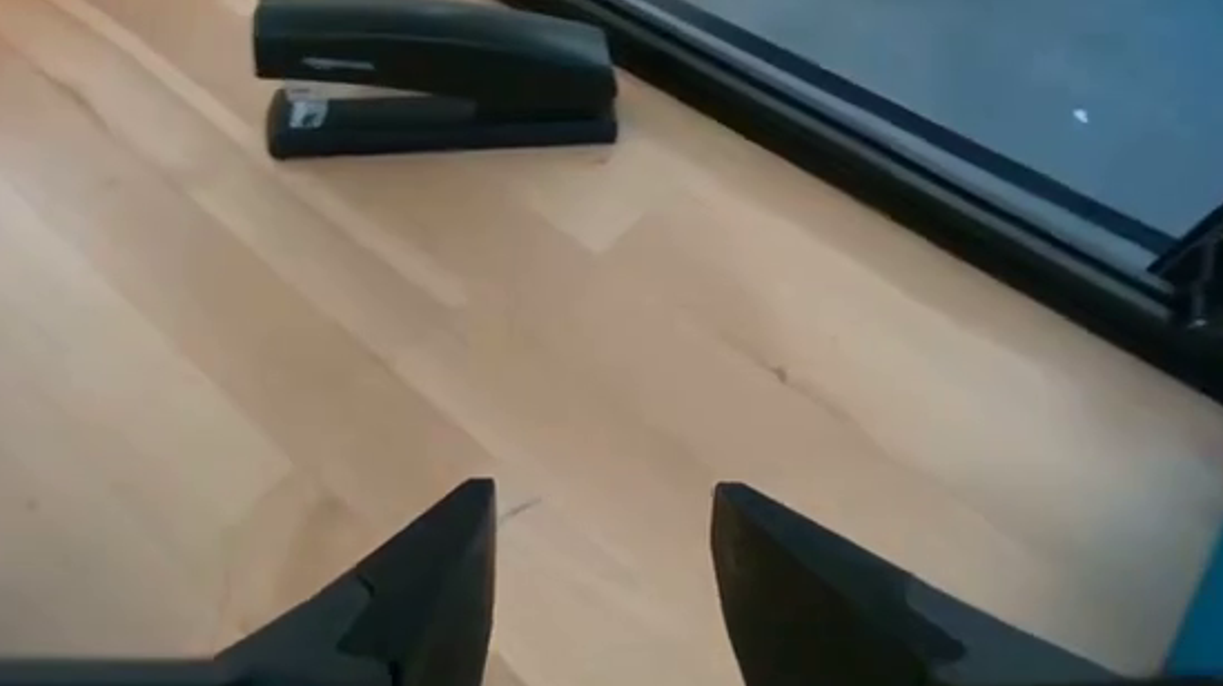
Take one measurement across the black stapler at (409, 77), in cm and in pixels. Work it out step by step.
True size ≈ 14.0 cm
Edge pixels: (272, 77), (613, 77)
Size in pixels = 613 − 272 = 341 px
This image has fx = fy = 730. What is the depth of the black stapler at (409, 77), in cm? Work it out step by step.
Distance = focal length × true size ÷ size in pixels = 730 × 14.0 ÷ 341 = 30.0 cm
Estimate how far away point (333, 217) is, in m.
0.303
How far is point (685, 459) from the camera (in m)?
0.251
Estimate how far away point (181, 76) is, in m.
0.345
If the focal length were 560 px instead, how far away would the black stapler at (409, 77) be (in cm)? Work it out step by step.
Distance = focal length × true size ÷ size in pixels = 560 × 14.0 ÷ 341 = 23.0 cm
